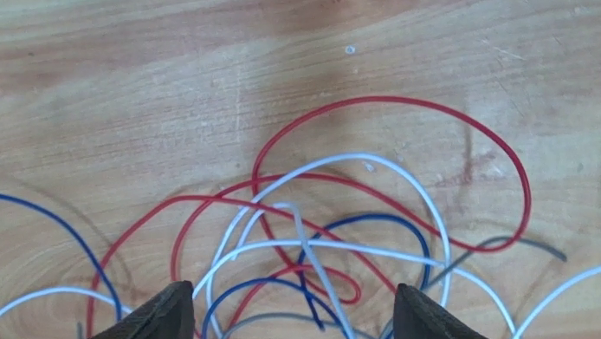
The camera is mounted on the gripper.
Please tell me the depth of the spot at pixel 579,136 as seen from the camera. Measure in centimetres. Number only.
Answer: 19.4
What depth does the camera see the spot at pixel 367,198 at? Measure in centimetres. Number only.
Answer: 20.4
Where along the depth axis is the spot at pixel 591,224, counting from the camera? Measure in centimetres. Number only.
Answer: 20.3
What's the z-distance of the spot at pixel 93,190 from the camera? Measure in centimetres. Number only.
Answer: 20.8
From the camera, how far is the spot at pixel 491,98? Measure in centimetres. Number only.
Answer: 19.2
